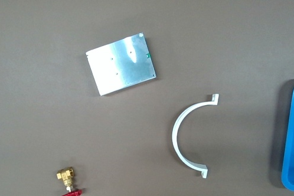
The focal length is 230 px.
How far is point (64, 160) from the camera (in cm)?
57.7
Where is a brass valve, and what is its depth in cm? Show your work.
Position in the image: (69, 183)
Edge pixels: (64, 169), (71, 191)
Apparent size = √((71 − 64)² + (191 − 169)²) = 23 px
Actual size ≈ 5.7 cm
Depth = focal length × actual size / apparent size = 230 × 5.7 / 23 = 57.0 cm
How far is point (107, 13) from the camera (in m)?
0.515
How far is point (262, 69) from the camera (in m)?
0.523
